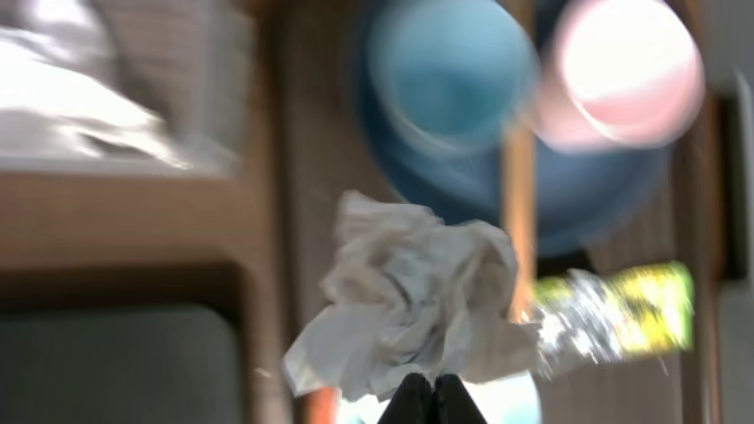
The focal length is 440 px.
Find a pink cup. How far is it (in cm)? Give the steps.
Position in the image: (621, 86)
Opposite edges: (544, 75), (702, 75)
Span in the image = 702 - 544 = 158 px
Real span ≈ 8.3 cm
Distance = focal length * real span / span in the image = 440 * 8.3 / 158 = 23.1 cm
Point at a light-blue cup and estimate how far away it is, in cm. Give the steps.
Position in the image: (452, 55)
Opposite edges: (372, 78), (537, 78)
Span in the image = 537 - 372 = 165 px
Real span ≈ 8.1 cm
Distance = focal length * real span / span in the image = 440 * 8.1 / 165 = 21.6 cm
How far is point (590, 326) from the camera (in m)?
0.314
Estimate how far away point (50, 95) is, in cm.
23.0
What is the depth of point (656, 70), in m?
0.235
